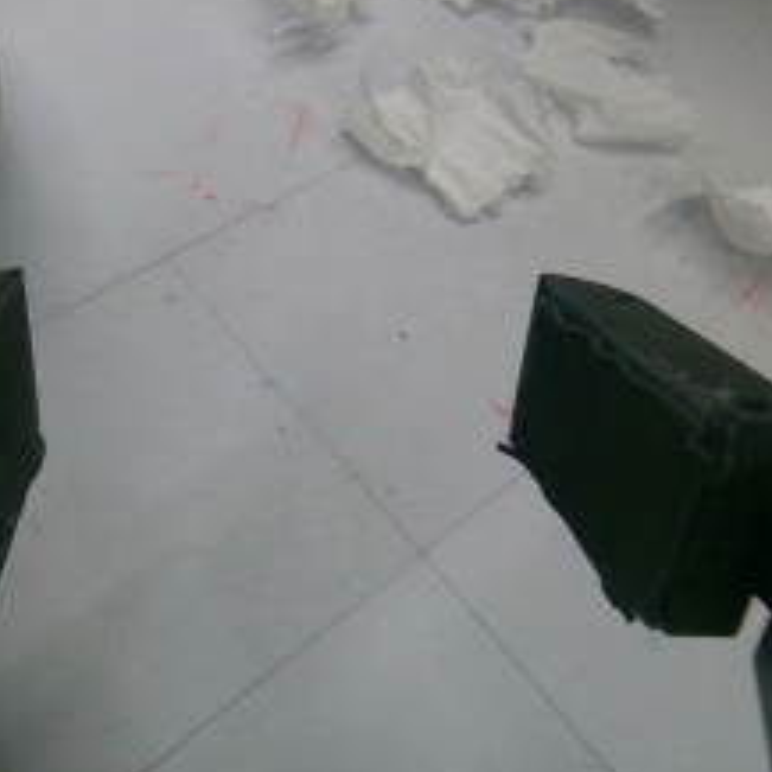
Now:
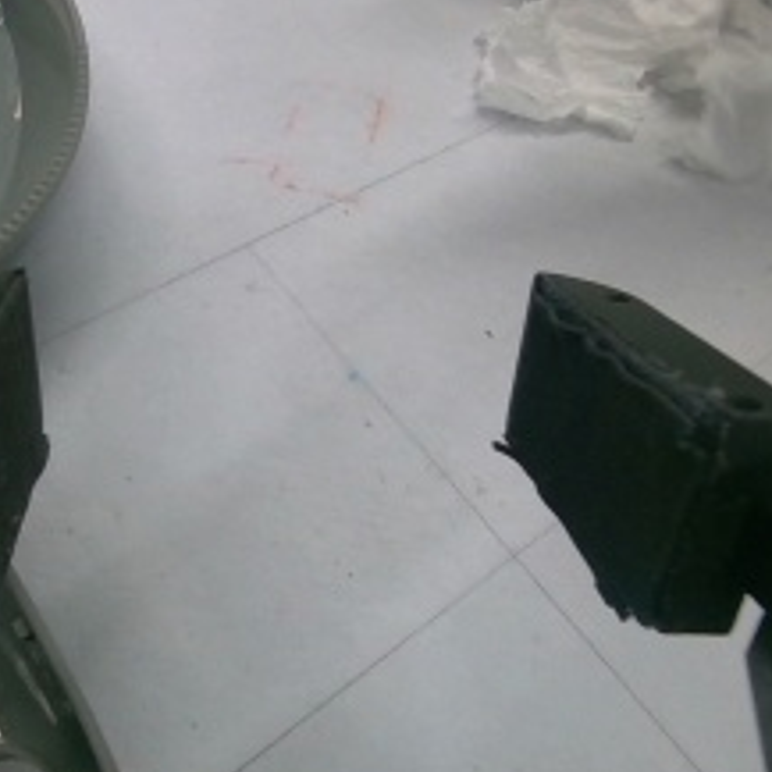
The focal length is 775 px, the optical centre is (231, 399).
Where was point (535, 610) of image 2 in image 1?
[441, 605]
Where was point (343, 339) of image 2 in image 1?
[259, 347]
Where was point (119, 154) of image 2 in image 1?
[42, 172]
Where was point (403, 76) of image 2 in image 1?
[326, 83]
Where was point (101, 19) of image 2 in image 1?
[27, 37]
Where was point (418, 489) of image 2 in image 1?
[329, 491]
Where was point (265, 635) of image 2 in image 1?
[176, 638]
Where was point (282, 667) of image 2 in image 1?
[192, 669]
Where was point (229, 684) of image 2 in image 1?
[140, 688]
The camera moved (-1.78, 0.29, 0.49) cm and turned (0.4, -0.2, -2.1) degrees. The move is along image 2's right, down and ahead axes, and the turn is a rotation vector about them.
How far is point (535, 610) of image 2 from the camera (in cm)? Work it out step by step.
Match in image 1: (441, 605)
Lens distortion: small
Corrected for the turn = (441, 605) rotated by (-0.4, 0.2, 2.1) degrees = (436, 619)
Parallax in x = 436 - 535 = -99 px
Pixels from centre = 436 - 231 = 205 px
Depth = (focal length · move right - pixels from centre · move ahead) / parallax = (775 · (-1.78) - 205 · 0.49) / (-99) = (-1379.5 - 100.45) / (-99) = -1479.95 / (-99) = 14.9 cm
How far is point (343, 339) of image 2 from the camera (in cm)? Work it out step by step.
Match in image 1: (259, 347)
Lens distortion: small
Corrected for the turn = (259, 347) rotated by (-0.4, 0.2, 2.1) degrees = (263, 354)
Parallax in x = 263 - 343 = -80 px
Pixels from centre = 263 - 231 = 32 px
Depth = (focal length · move right - pixels from centre · move ahead) / parallax = (775 · (-1.78) - 32 · 0.49) / (-80) = (-1379.5 - 15.68) / (-80) = -1395.18 / (-80) = 17.4 cm
